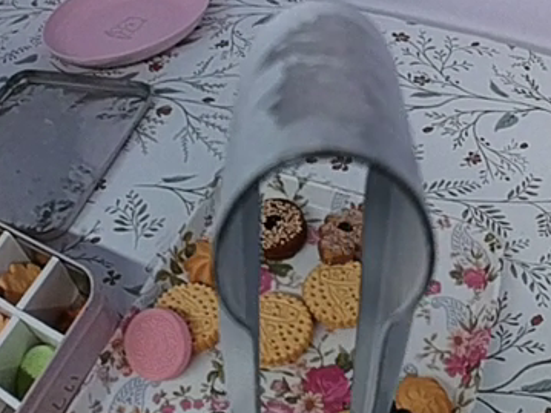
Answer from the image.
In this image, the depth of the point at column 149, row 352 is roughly 299 millimetres.
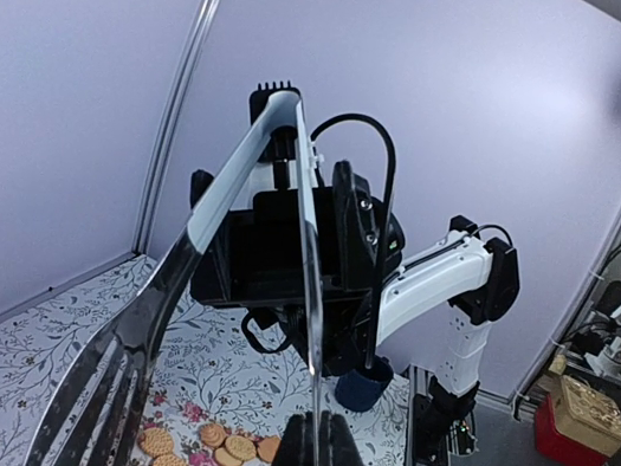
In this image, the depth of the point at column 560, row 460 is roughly 679 millimetres.
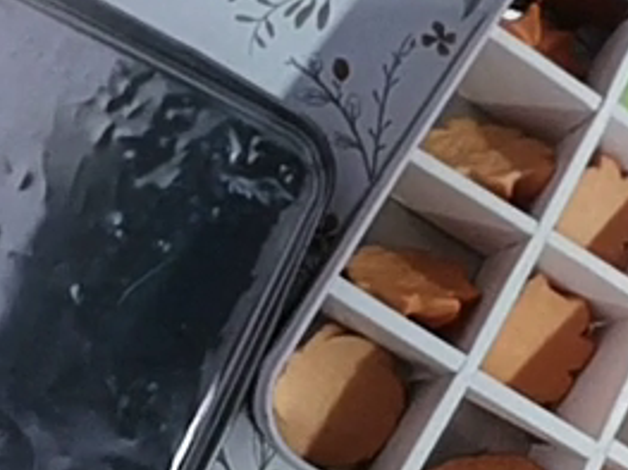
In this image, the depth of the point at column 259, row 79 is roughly 271 millimetres.
